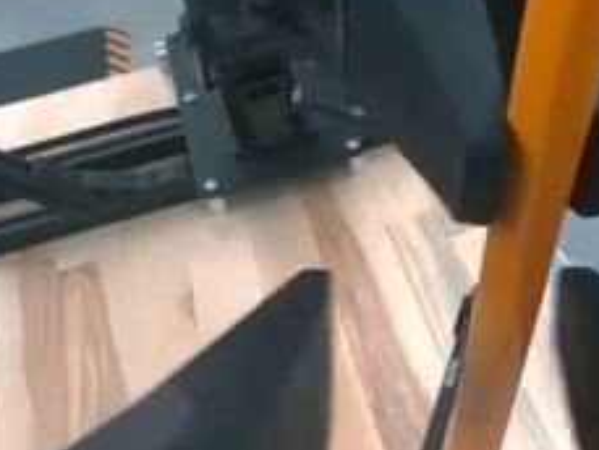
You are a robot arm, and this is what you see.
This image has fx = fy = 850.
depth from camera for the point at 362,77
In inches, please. I'd say 4.0 in.
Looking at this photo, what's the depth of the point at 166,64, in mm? 736 mm or so.
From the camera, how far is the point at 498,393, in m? Looks like 0.102 m.
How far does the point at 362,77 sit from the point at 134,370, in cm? Around 46.6 cm, point to point.
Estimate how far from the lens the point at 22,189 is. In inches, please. Approximately 23.2 in.
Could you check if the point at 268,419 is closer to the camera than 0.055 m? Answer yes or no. no
